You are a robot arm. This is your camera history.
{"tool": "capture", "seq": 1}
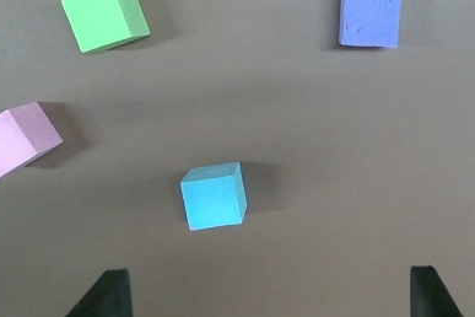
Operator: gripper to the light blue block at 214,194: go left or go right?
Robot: Left, judging by the image.
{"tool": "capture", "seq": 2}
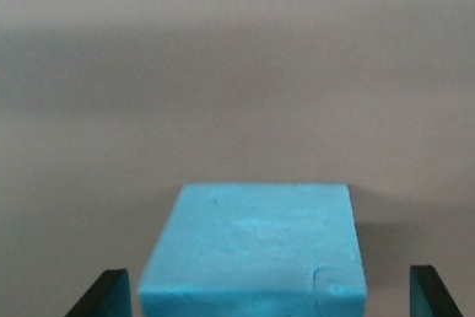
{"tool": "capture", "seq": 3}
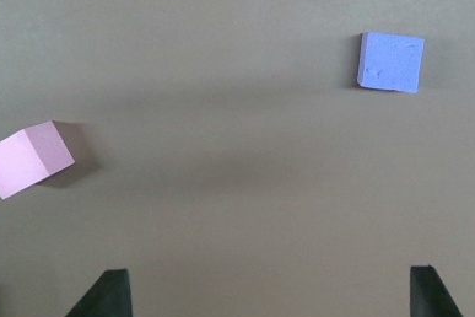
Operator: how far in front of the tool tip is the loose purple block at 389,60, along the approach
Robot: That'd be 13.7 inches.
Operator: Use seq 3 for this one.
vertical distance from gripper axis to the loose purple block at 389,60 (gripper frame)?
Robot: That's 2.4 inches up, gripper frame.
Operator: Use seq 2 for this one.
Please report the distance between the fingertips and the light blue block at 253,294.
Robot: About 1.4 inches straight-line.
